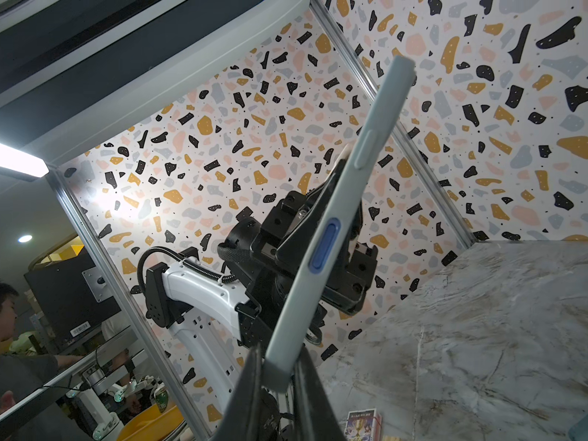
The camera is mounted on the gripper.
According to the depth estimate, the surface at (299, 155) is 0.855m from the camera.
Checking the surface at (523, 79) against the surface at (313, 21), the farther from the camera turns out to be the surface at (313, 21).
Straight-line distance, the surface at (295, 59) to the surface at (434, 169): 0.589m.
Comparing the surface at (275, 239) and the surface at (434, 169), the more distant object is the surface at (434, 169).
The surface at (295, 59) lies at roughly 0.871m from the camera.
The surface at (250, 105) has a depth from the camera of 0.852m.
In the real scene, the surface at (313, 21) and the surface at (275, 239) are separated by 0.947m, point to point.
